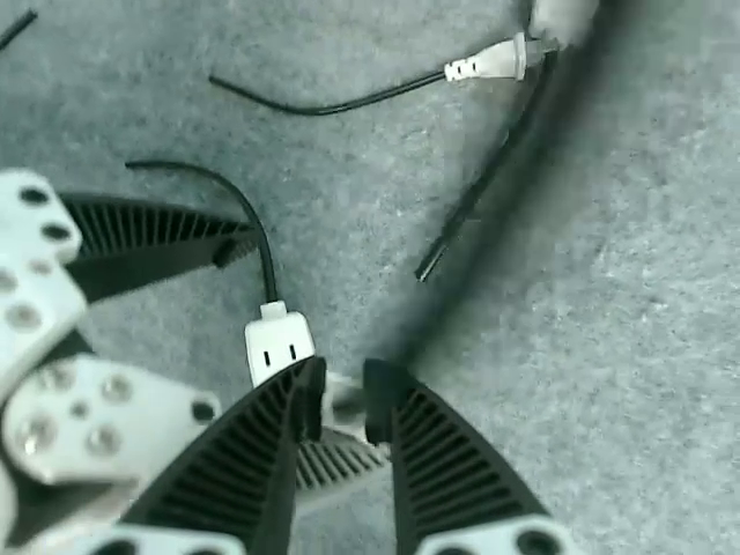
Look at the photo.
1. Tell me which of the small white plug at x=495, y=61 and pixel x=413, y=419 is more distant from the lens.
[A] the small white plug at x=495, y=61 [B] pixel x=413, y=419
A
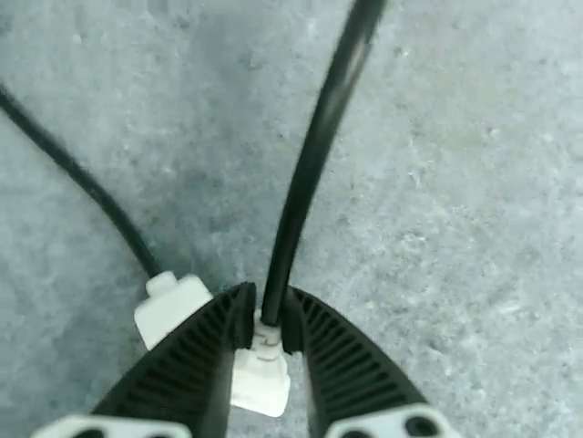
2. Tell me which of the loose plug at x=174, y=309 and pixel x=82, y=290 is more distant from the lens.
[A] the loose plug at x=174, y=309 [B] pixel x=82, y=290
B
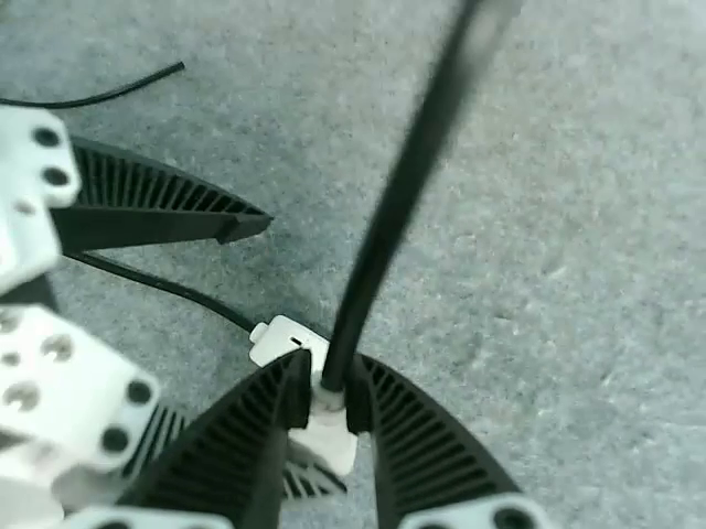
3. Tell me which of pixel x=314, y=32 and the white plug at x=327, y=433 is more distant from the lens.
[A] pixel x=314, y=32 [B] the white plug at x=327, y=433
A
